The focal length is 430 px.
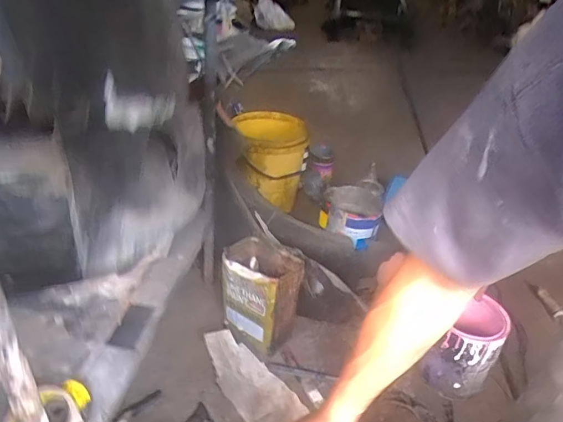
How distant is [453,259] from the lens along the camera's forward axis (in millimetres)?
341

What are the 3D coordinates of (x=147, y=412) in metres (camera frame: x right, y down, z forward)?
(-0.274, 0.413, 0.882)

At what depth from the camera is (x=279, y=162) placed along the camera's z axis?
1415 mm

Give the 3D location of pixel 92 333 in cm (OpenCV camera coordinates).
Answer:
(-31.5, 20.4, 71.9)

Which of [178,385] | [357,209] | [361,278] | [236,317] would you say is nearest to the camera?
[178,385]

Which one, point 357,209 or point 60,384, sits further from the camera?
point 357,209

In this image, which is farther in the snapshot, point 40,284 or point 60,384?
point 40,284

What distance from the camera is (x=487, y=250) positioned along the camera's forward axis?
311 mm

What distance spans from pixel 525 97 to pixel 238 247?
82.4 centimetres

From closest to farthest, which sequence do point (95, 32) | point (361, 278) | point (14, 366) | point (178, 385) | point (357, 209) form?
point (14, 366) < point (95, 32) < point (178, 385) < point (361, 278) < point (357, 209)

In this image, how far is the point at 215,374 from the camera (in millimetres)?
961

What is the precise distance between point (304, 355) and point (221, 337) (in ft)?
0.677

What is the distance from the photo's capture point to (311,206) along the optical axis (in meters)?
1.600

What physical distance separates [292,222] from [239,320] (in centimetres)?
44.7

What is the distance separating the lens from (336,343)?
3.539 ft

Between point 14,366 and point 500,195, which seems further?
point 14,366

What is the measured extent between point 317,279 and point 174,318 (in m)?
0.386

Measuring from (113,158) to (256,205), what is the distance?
106.2 centimetres

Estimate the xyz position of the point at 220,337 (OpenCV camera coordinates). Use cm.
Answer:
(-14.3, 29.8, 101.6)

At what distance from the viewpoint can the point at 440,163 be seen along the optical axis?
1.057ft

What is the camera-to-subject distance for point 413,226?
1.150 ft

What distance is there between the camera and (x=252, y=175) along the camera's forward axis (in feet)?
4.608

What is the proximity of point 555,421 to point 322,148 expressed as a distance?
140.6 centimetres
